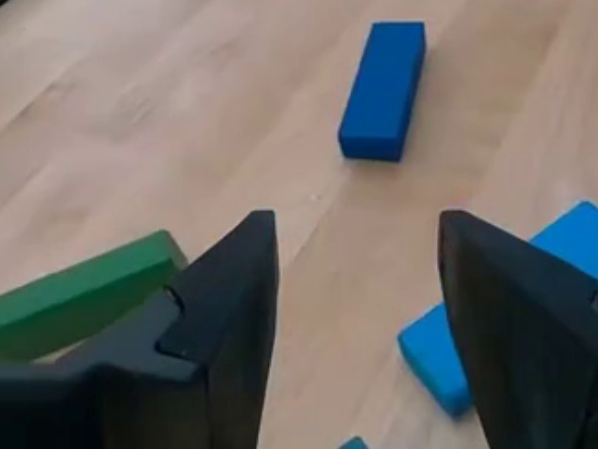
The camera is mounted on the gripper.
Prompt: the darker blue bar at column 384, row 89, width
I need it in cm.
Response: 2.7 cm

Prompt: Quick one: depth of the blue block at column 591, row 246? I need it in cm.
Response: 17.9 cm

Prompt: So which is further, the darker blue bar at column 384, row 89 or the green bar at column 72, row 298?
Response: the darker blue bar

